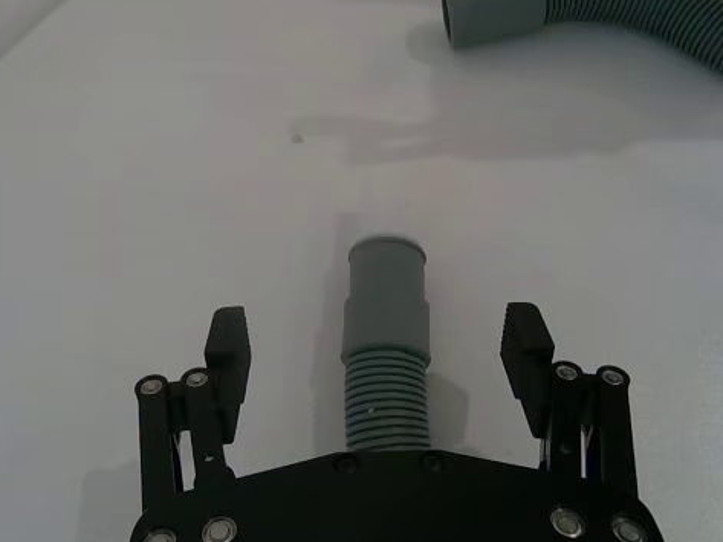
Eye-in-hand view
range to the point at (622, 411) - 0.132 m
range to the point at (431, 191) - 0.237 m
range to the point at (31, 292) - 0.241 m
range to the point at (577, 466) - 0.120 m
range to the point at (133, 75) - 0.296 m
